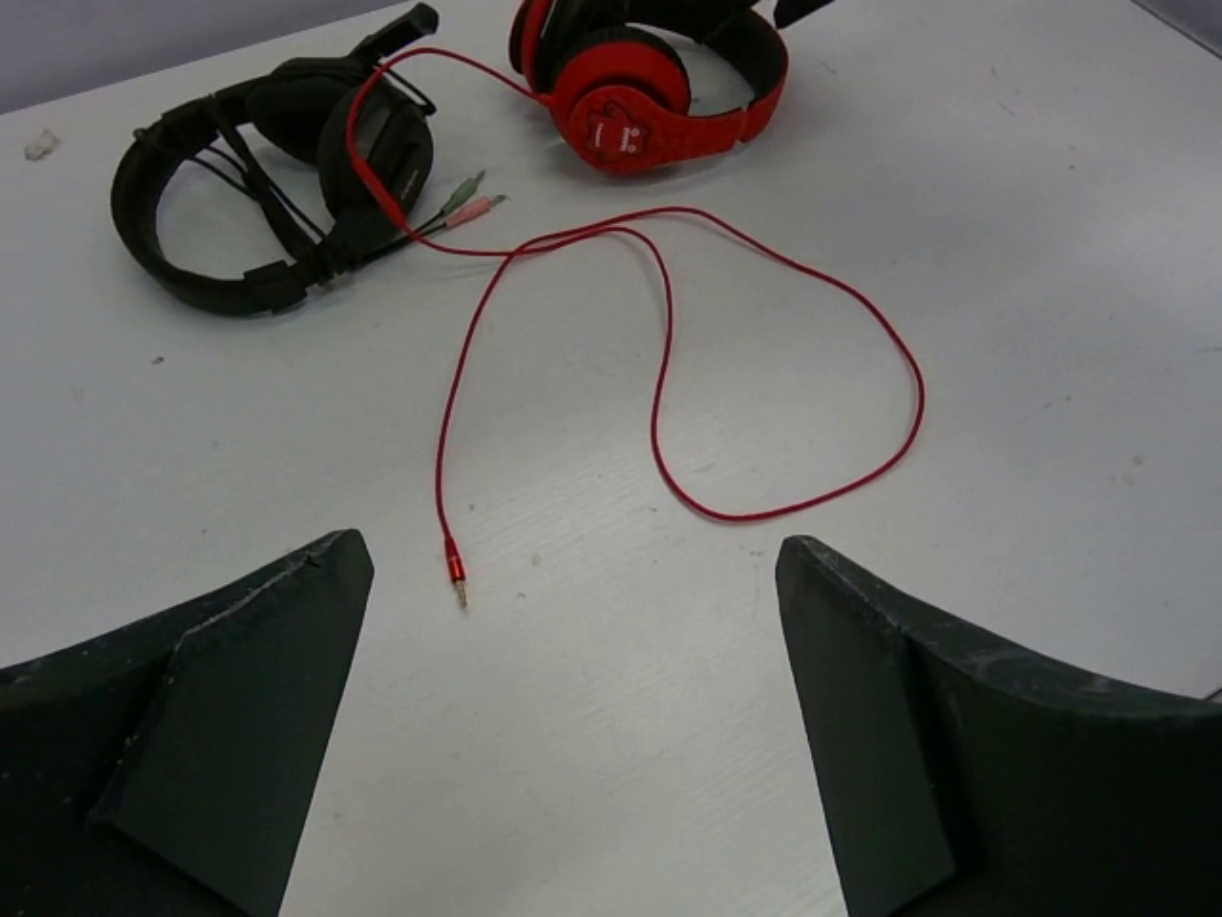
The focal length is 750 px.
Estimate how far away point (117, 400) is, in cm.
42.6
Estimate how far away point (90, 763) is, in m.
0.070
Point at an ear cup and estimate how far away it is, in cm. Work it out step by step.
Pixel: (621, 56)
Edge pixels: (560, 74), (684, 68)
Span in pixels = sqrt((684 - 560)^2 + (74 - 68)^2) = 124 px
Actual span: about 7.6 cm
Depth = focal length * actual span / span in pixels = 750 * 7.6 / 124 = 46.0 cm
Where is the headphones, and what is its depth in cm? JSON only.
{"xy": [298, 104], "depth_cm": 45.6}
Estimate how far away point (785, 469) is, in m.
0.403
